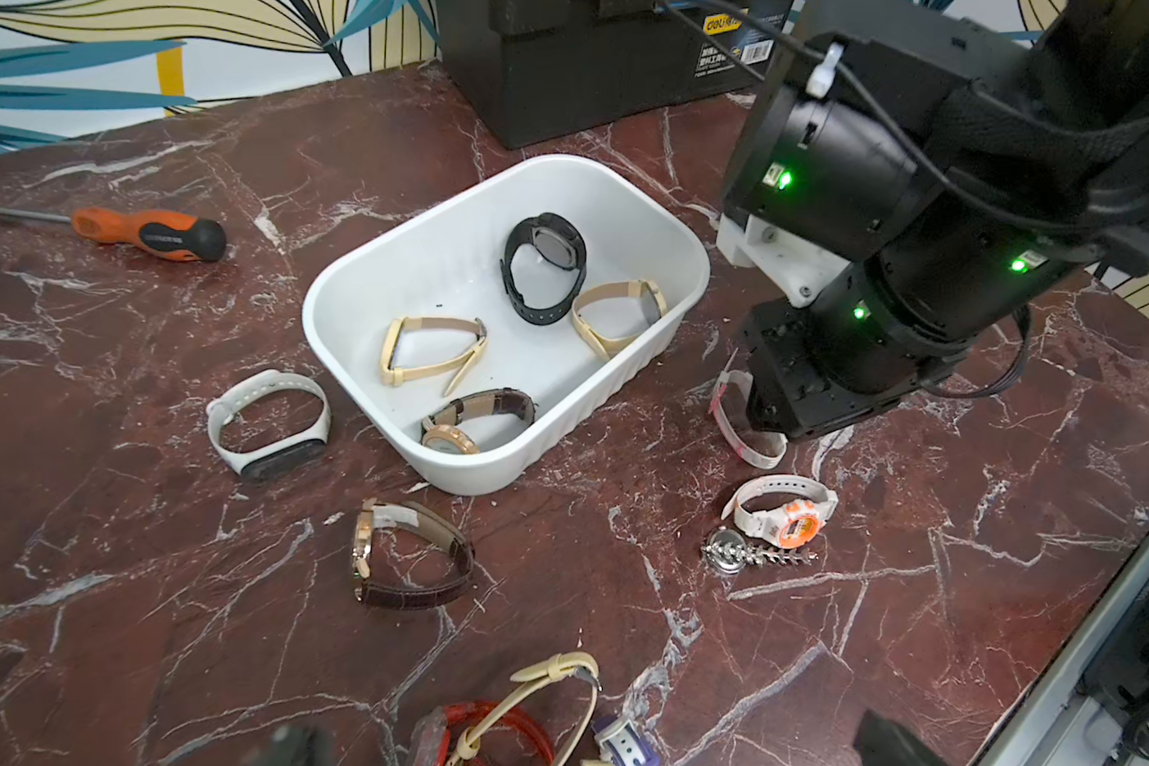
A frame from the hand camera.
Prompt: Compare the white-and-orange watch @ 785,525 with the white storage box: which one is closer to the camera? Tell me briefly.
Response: The white-and-orange watch, I think.

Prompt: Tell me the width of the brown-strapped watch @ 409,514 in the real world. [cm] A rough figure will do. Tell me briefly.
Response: It's about 6 centimetres across.

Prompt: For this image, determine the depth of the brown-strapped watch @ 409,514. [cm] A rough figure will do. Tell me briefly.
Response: It's 31 centimetres away.

